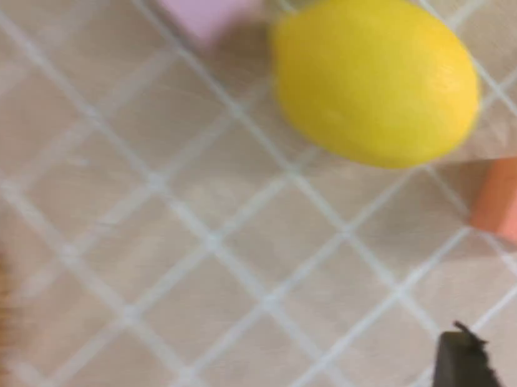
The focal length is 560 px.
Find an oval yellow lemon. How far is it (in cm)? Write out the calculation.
Pixel: (378, 83)
Edges: (276, 84), (478, 84)
Span in pixels = 478 − 276 = 202 px
True span ≈ 7.1 cm
Depth = focal length × true span / span in pixels = 560 × 7.1 / 202 = 19.7 cm
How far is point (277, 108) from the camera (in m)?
0.25
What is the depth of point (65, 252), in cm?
24.5
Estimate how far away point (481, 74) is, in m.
0.26
